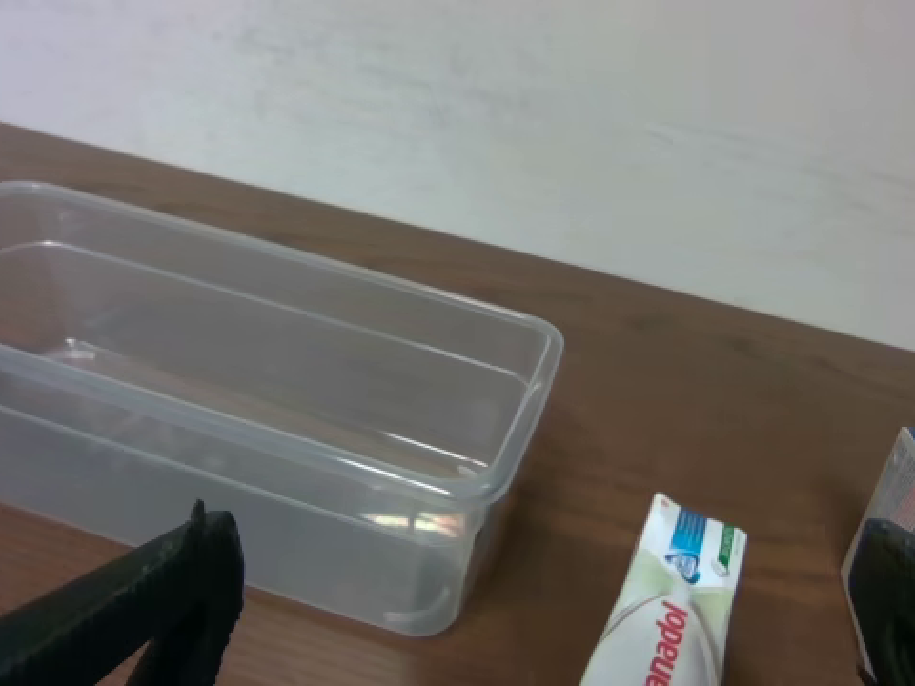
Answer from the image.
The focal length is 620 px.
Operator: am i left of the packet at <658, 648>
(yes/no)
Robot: Yes.
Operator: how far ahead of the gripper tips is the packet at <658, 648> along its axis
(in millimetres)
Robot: 100 millimetres.
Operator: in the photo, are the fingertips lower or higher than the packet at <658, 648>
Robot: Higher.
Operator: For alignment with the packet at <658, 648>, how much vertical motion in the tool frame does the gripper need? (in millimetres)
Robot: Down 142 millimetres.
